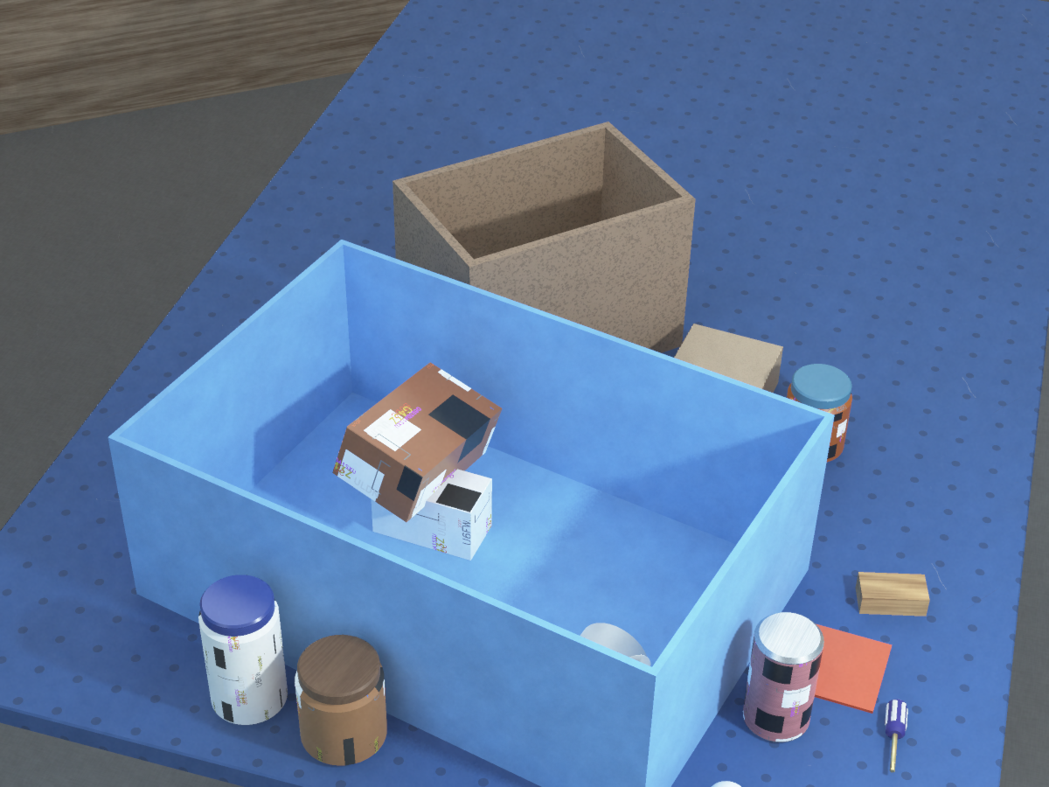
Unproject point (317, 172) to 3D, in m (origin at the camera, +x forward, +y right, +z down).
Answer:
(2.467, -0.297, -0.317)

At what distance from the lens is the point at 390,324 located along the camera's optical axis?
1978 mm

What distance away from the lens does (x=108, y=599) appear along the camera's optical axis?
1.815 m

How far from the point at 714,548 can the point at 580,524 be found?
15.1 cm

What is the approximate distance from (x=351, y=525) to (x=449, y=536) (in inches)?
4.80

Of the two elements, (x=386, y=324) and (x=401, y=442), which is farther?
(x=386, y=324)

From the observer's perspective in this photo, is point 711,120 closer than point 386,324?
No

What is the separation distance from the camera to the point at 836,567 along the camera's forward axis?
1867 mm

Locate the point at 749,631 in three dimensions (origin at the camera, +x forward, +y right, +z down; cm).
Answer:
(171.4, 22.5, 23.8)

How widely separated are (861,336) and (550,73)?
77.6 centimetres

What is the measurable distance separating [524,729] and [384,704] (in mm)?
142

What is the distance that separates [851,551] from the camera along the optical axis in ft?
6.193

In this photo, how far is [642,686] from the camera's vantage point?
147.2 centimetres

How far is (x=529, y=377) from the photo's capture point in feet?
6.263

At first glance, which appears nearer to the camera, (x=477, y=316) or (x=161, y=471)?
(x=161, y=471)

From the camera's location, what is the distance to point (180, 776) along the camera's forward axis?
2.615 metres

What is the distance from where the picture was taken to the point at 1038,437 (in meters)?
3.256
